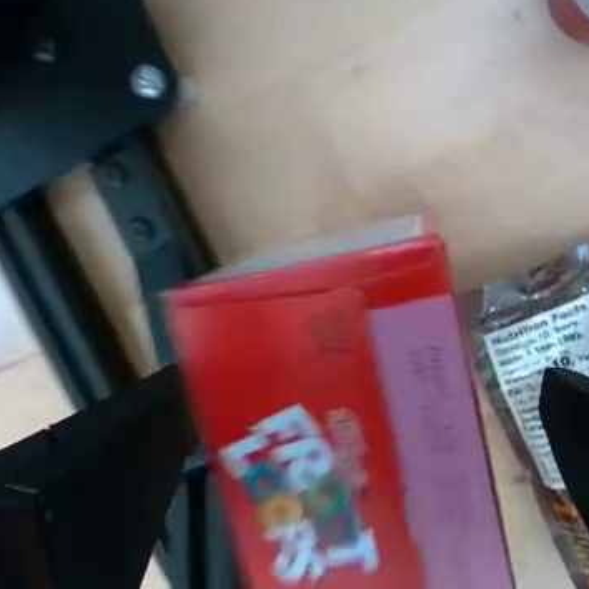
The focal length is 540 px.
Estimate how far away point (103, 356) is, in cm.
20.7
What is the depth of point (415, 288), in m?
0.07
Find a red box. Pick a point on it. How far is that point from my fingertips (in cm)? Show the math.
Where the fingertips would meet: at (366, 389), depth ≈ 11.0 cm
Red box: at (336, 405), depth ≈ 7.9 cm
Ahead = object depth − fingertip depth = 7.9 − 11.0 = -3.1 cm
Right of the fingertips ≈ -0.7 cm
Down from the fingertips ≈ -0.3 cm
Straight-line distance = √(ahead² + right² + down²) = √((-3.1)² + (-0.7)² + (-0.3)²) = 3.2 cm
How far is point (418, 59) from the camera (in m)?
0.18
